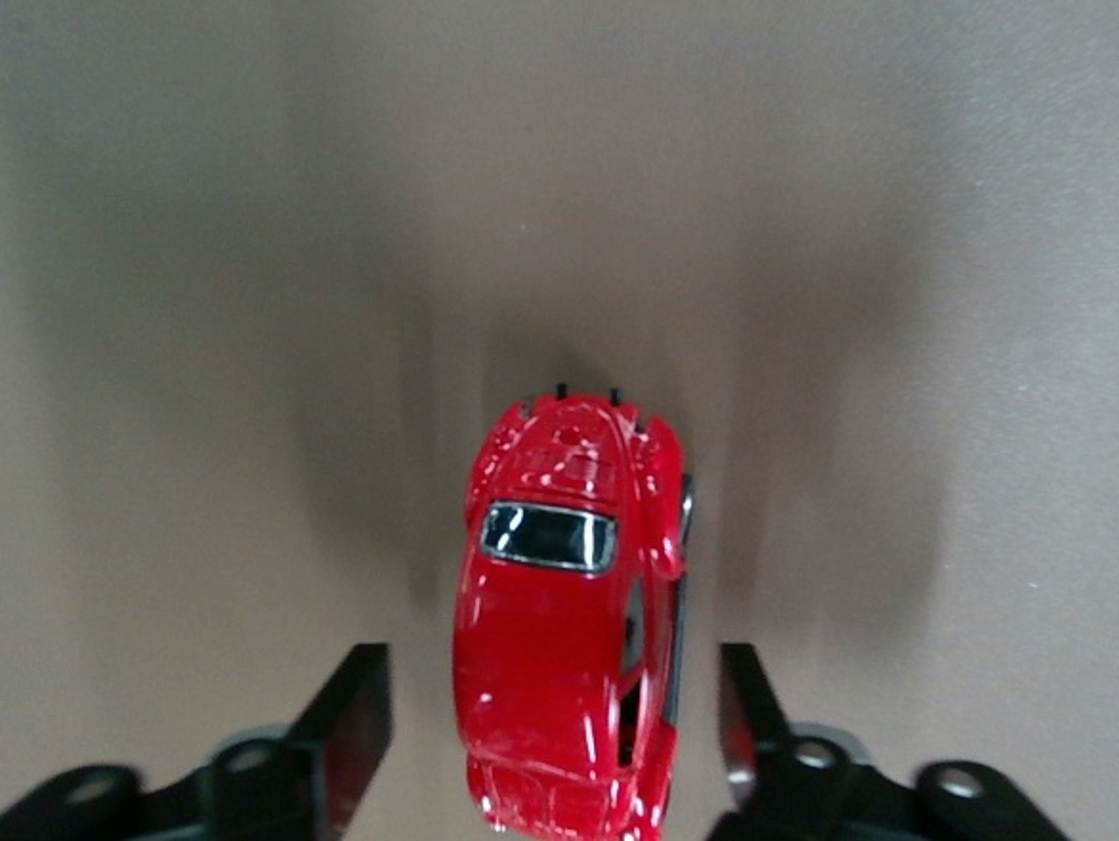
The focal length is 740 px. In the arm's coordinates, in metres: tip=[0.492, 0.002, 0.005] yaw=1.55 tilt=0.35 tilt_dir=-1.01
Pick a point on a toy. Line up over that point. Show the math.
Toy: at (558, 652)
Going straight down, the gripper lands at: (553, 672)
Error right in the picture: about 0.011 m
Error up in the picture: about 0.026 m
Picture right, in the arm's axes = (cos(yaw), sin(yaw)) = (cos(1.55), sin(1.55)) = (0.021, 1.000)
Picture up, in the arm's axes = (-sin(yaw), cos(yaw)) = (-1.000, 0.021)
Move = error right * picture right + error up * picture up = 0.011 * (0.021, 1.000) + 0.026 * (-1.000, 0.021) = (-0.026, 0.012) m
Target = tip + move = (0.492, 0.002) + (-0.026, 0.012) = (0.466, 0.014) m
Distance to move = sqrt((-0.026)^2 + 0.012^2) = 0.029 m
Lined up already (within 0.02 m)? 0.029 >= 0.02, so no
